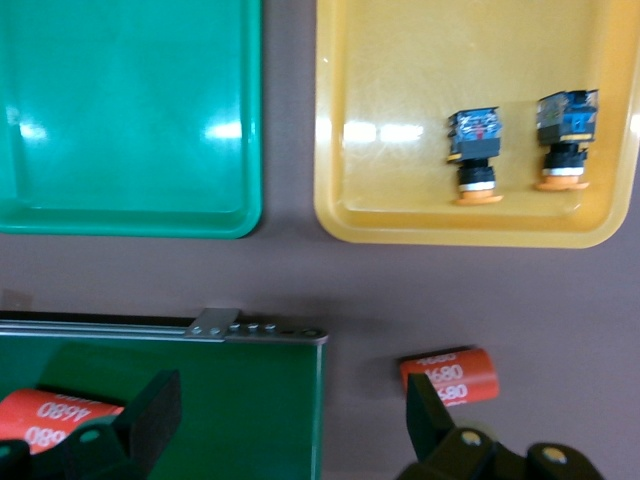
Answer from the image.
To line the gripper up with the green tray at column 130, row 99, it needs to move 16 cm left.
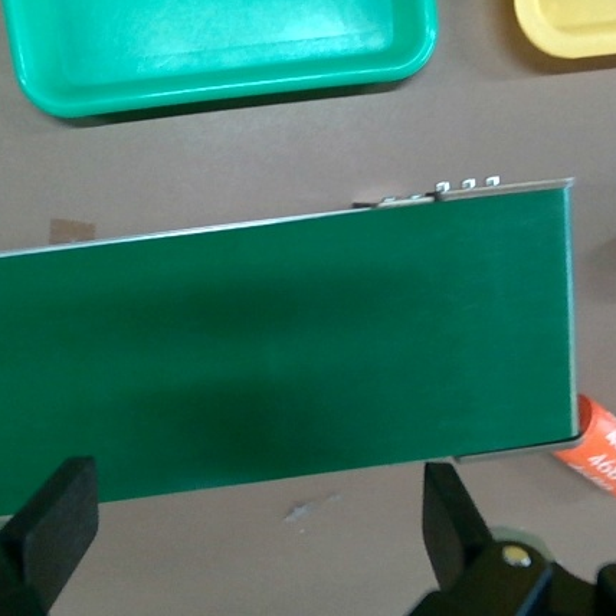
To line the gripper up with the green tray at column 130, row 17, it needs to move 9 cm left.
